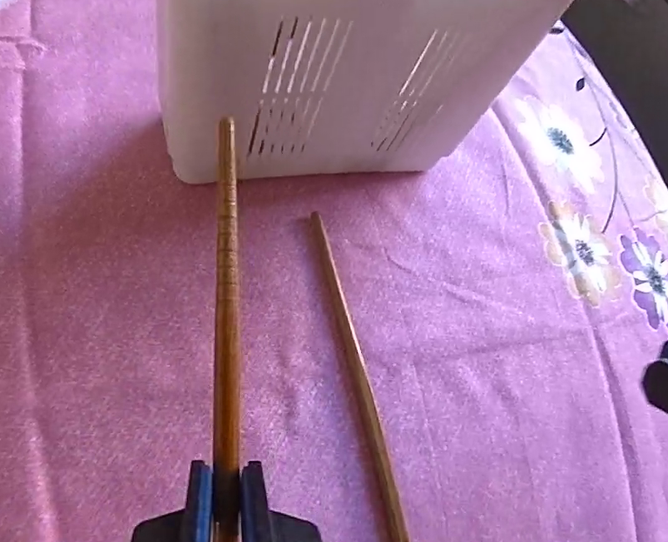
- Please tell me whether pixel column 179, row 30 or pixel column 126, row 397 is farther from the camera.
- Pixel column 126, row 397
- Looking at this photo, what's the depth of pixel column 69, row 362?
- About 170 mm
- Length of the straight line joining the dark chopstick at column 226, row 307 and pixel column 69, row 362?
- About 86 mm
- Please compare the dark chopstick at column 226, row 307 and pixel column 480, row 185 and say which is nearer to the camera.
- The dark chopstick at column 226, row 307
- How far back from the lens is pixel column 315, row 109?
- About 187 mm
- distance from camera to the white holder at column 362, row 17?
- About 147 mm
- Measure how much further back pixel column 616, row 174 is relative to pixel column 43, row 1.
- About 77 mm
